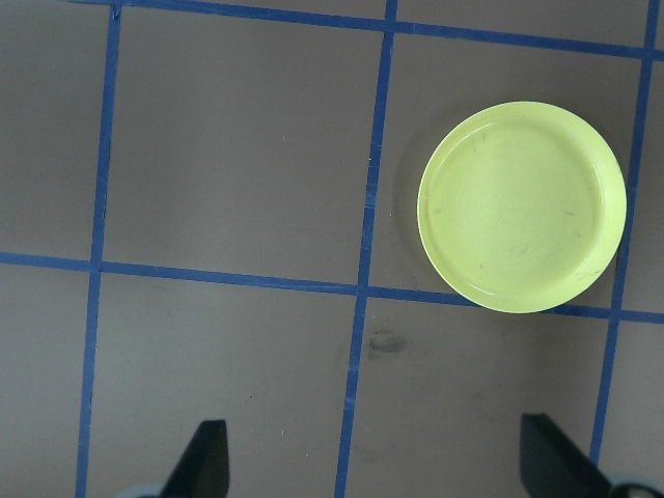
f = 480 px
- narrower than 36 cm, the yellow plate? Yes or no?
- Yes
